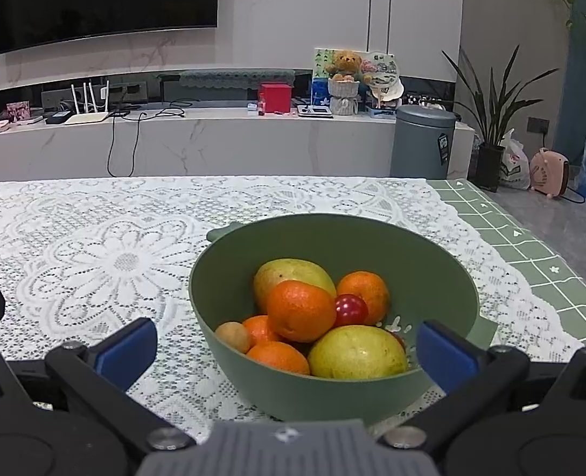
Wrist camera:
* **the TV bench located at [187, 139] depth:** 164 centimeters
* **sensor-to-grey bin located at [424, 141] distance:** 151 centimeters
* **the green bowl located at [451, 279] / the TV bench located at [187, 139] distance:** 153 centimeters
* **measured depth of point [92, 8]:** 147 centimeters
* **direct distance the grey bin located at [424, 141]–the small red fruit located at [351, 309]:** 137 centimeters
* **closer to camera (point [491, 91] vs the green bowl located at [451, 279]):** The green bowl located at [451, 279]
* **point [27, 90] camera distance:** 171 centimeters
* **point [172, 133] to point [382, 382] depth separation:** 144 centimeters
